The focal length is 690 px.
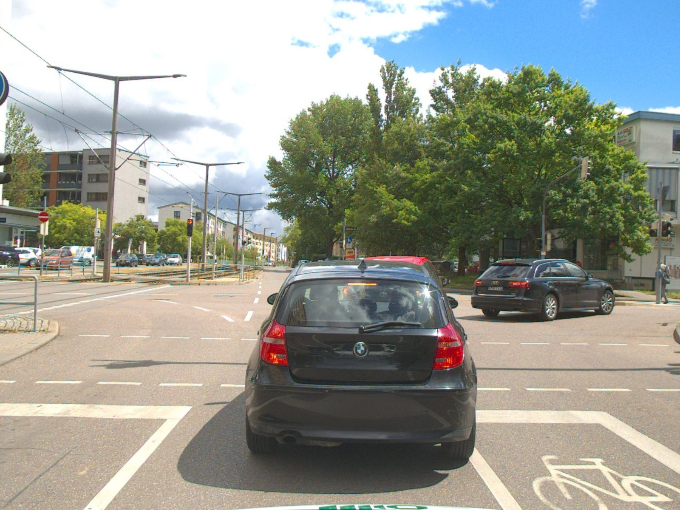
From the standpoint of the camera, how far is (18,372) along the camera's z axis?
827 cm

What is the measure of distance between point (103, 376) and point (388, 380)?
4682 mm

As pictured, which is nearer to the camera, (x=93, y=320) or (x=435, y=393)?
(x=435, y=393)

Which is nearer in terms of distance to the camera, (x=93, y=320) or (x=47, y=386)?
(x=47, y=386)

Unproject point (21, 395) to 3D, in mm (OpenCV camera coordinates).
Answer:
(-3293, 1387, 7087)

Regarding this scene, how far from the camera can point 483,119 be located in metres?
38.0

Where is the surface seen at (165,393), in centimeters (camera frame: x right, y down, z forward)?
(-184, 139, 722)

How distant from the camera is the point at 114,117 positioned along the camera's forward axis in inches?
1311

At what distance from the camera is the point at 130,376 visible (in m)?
8.20

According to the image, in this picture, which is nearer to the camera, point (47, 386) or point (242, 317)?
point (47, 386)

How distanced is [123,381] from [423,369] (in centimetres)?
465

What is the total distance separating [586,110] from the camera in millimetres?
36162

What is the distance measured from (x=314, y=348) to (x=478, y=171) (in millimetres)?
40579

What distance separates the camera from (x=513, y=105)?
40746 millimetres

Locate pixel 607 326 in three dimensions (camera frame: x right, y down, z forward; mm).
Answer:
(5840, 1479, 15021)

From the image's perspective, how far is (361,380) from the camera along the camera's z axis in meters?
4.51

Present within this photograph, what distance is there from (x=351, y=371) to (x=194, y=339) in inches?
302

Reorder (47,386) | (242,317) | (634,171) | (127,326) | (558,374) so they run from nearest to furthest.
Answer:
1. (47,386)
2. (558,374)
3. (127,326)
4. (242,317)
5. (634,171)

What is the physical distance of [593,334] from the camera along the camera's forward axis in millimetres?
13325

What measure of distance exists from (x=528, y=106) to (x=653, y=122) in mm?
9353

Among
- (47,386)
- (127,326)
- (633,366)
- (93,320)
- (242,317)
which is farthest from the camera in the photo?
(242,317)

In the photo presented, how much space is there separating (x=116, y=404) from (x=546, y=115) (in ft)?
130

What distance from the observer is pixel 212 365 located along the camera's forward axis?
29.7ft
